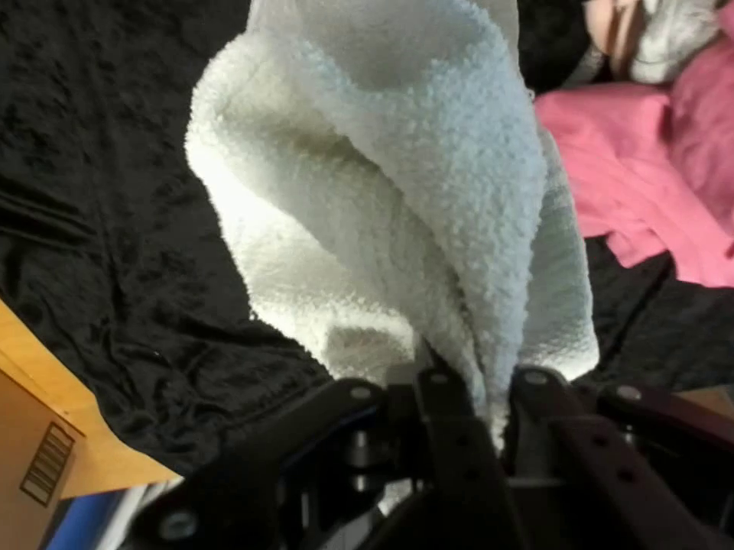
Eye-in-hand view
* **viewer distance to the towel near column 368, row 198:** 13.7 centimeters
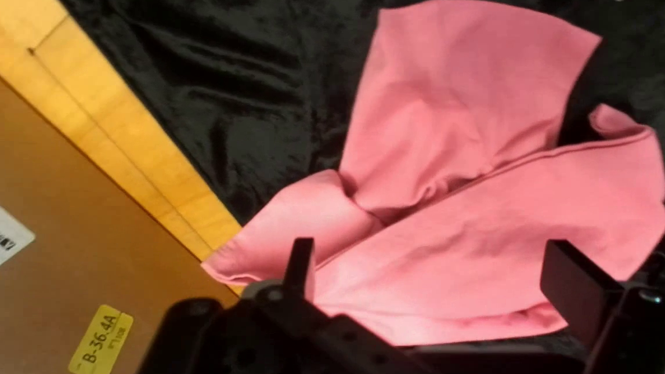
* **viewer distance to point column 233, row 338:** 11.0 centimeters
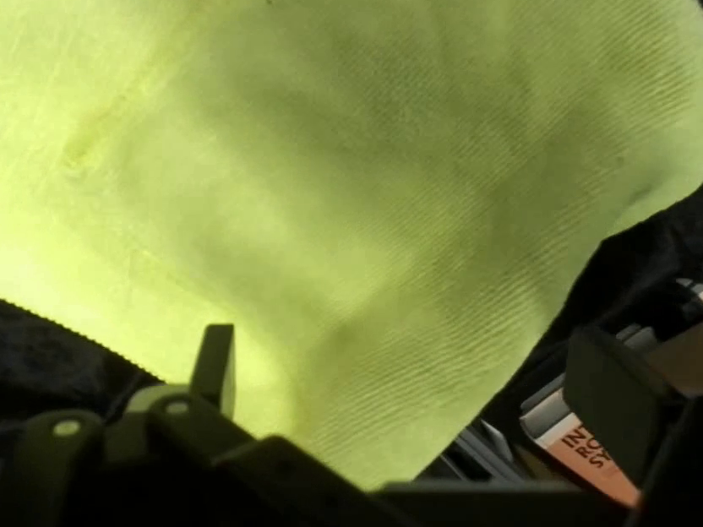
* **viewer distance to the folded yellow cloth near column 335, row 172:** 18.5 centimeters
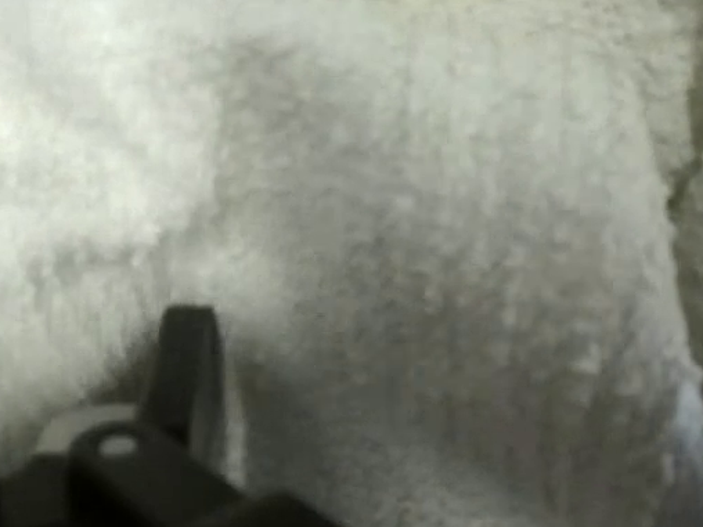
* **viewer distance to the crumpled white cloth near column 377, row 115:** 13.2 centimeters
